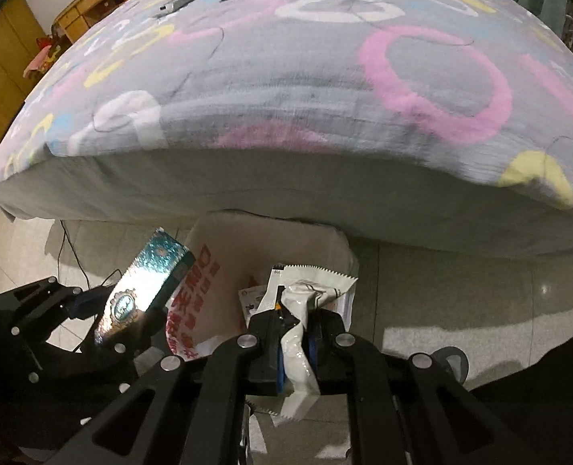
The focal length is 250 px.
1. From the camera's point of view, how much farther is the point at column 174, row 223 than the point at column 224, row 380?
19.9 inches.
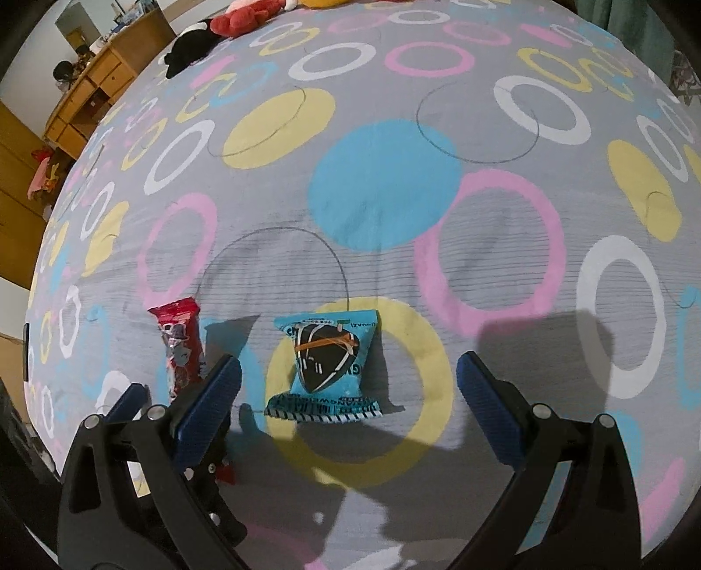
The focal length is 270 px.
2. From the camera's point of view, how much farther is the point at column 373, row 213 than the point at column 471, row 304?
1.1 inches.
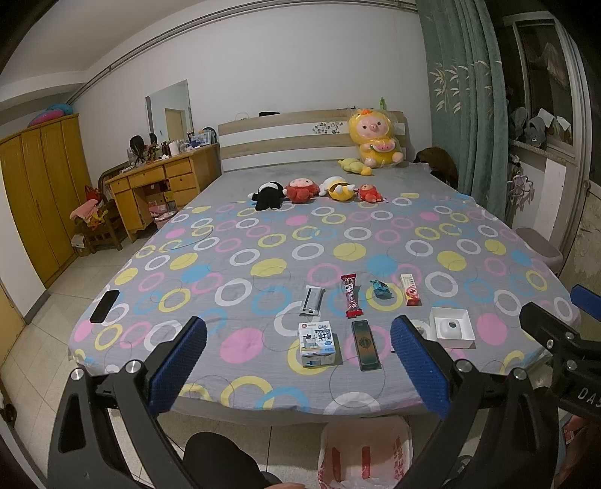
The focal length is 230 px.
3. From the camera's point of view, how much farther is the point at column 343, row 192 than the point at column 458, row 272?
19.9 inches.
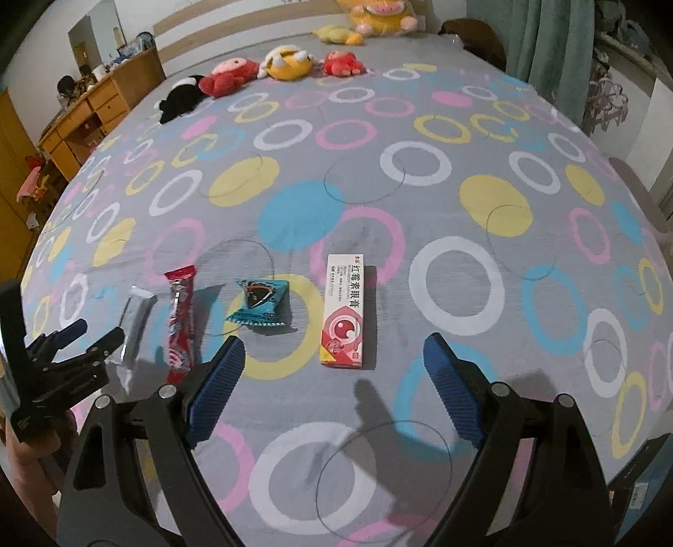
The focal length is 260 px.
4. From the camera's point of view, how much farther is the point at column 268, row 346 than the point at column 406, row 437?
2.1 inches.
